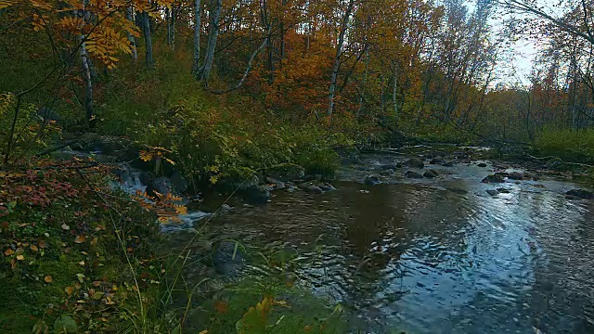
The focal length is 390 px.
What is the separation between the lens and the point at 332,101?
18906mm

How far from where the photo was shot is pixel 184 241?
5.82m

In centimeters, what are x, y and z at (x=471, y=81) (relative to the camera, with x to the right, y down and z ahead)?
(1507, -739, 3347)

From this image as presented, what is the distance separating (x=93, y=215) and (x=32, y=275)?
4.09 feet

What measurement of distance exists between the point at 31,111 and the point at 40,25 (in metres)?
4.67

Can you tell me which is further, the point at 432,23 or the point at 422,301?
the point at 432,23

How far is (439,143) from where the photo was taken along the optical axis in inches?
985

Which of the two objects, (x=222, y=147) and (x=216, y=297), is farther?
(x=222, y=147)

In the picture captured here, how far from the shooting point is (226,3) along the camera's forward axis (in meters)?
20.5

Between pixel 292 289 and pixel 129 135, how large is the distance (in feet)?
23.6

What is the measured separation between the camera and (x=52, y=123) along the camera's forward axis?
5688mm

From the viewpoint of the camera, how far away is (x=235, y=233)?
6328 mm

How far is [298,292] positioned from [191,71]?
41.4ft

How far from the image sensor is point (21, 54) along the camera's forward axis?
13.1 metres

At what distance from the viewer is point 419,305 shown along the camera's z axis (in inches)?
169

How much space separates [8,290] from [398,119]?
24631 mm

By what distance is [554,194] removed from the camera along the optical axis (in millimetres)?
10758

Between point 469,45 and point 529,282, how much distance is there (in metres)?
29.2

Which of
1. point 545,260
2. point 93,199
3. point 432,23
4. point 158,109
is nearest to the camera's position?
point 93,199

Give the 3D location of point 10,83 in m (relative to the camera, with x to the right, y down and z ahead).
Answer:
(-8.43, -2.44, 11.44)

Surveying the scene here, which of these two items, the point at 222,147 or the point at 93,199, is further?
the point at 222,147

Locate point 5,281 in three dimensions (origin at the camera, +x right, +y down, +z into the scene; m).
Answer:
(-2.06, 0.81, 2.75)

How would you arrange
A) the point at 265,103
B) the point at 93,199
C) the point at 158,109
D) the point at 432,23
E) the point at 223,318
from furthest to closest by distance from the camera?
the point at 432,23 > the point at 265,103 > the point at 158,109 > the point at 93,199 > the point at 223,318
